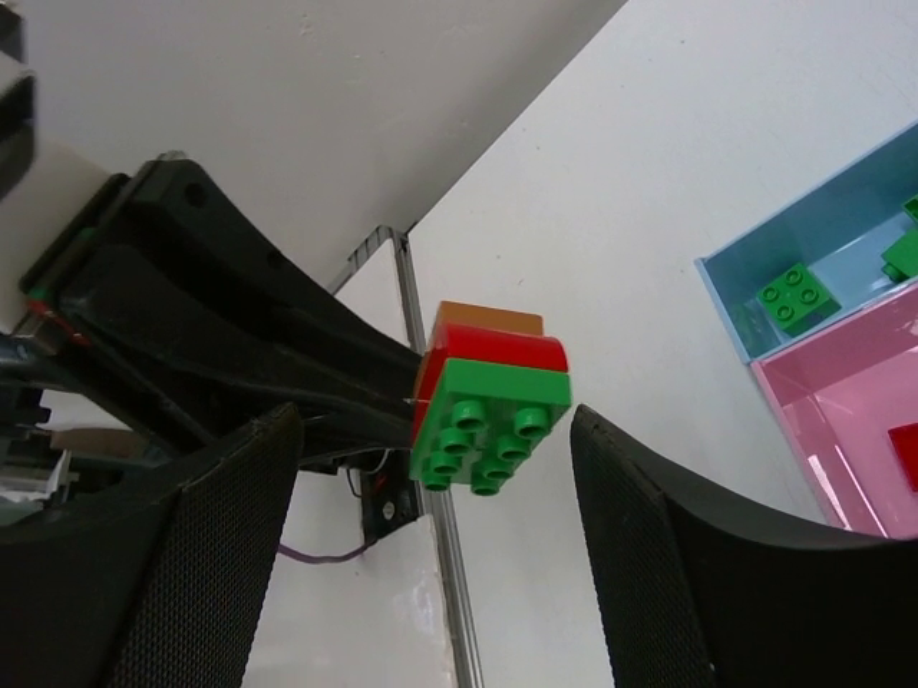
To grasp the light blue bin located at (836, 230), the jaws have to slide right.
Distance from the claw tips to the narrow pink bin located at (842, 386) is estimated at 29cm.
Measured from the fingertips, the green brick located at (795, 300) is 29cm away.
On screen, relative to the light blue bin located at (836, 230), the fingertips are lower.
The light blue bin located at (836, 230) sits 33cm from the camera.
